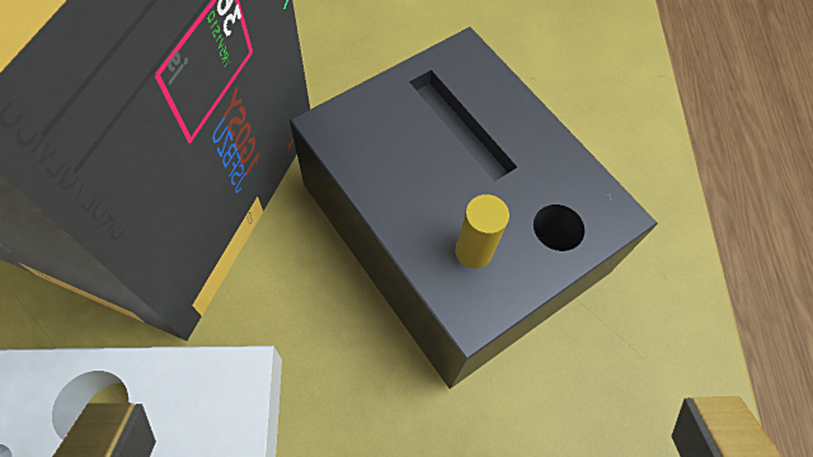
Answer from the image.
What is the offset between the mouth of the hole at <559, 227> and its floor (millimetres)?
Approximately 23 mm
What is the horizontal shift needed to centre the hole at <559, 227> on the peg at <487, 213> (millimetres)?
Approximately 27 mm
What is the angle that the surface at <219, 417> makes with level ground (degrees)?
Approximately 0°
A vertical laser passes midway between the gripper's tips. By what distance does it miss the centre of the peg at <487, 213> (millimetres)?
Approximately 56 mm
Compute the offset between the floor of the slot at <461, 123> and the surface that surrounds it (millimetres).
Approximately 7 mm
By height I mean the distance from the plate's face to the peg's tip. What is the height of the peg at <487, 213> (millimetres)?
Approximately 24 mm
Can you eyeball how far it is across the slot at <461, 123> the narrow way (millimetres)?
Approximately 9 mm
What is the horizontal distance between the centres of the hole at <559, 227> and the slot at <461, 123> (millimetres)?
Approximately 45 mm
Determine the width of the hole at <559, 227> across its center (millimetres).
Approximately 15 mm
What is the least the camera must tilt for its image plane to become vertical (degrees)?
Approximately 64°
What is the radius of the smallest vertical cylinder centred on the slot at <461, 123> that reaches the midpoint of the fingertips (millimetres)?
Approximately 98 mm
